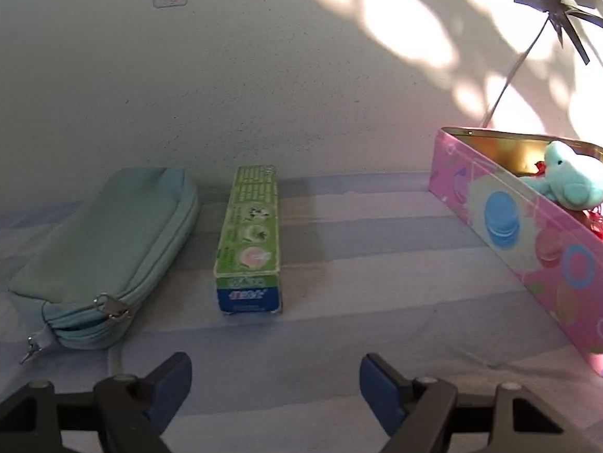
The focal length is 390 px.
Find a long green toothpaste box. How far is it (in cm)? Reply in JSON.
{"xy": [251, 239], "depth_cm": 26.0}
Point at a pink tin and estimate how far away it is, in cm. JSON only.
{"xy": [543, 248], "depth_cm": 23.1}
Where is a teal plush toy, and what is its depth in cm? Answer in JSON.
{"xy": [565, 178], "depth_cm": 28.8}
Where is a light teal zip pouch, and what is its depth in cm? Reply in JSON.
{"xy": [112, 258], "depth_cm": 25.9}
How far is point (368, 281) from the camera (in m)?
0.269
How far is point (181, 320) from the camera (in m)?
0.243
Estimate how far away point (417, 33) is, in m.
0.362
